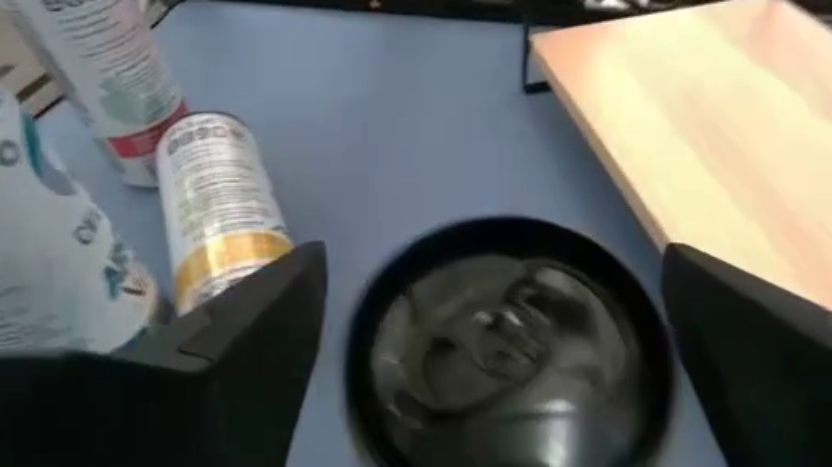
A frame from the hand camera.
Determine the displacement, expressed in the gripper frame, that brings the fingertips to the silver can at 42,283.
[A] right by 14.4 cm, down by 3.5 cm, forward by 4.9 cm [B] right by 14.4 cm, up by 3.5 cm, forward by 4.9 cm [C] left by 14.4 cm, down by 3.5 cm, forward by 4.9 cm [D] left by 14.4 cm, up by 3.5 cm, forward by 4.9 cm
C
